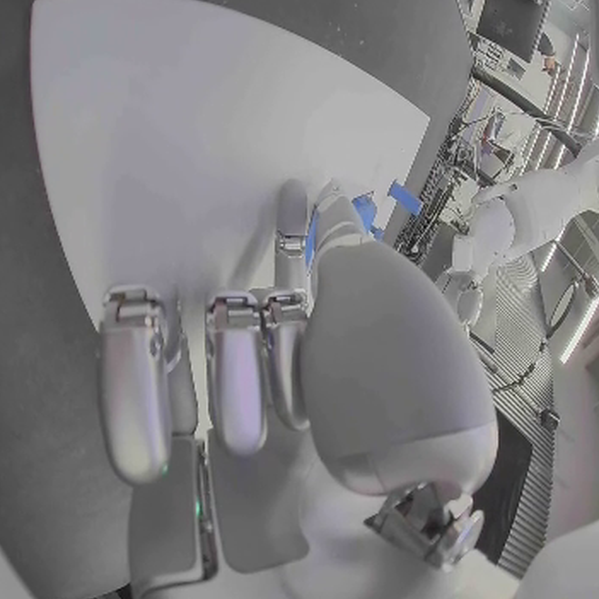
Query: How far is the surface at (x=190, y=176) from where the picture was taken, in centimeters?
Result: ~8.0 cm
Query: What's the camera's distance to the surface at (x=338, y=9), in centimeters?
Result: ~7.4 cm
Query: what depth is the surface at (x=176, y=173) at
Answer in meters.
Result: ~0.075 m
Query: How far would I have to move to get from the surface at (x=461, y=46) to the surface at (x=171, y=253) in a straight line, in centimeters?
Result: ~46.3 cm
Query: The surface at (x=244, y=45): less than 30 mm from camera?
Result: no
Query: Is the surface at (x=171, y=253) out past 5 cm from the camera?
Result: yes
